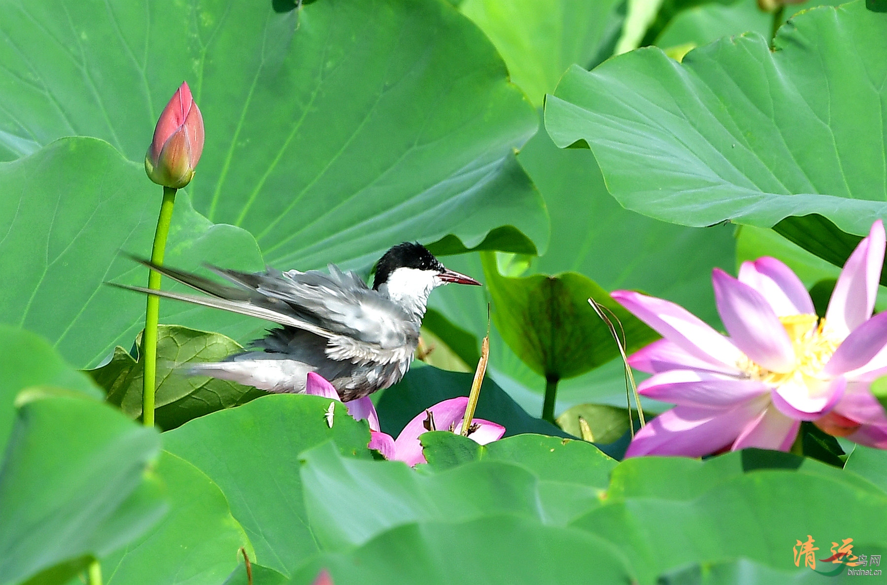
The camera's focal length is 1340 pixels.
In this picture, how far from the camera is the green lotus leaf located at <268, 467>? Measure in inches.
35.1 inches
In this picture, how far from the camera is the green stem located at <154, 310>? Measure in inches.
34.9 inches
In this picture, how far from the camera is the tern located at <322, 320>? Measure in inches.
43.8 inches
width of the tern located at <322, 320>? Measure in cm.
11.1 centimeters
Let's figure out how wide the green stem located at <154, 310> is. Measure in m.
0.008 meters
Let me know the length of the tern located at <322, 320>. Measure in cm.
31.1 centimeters
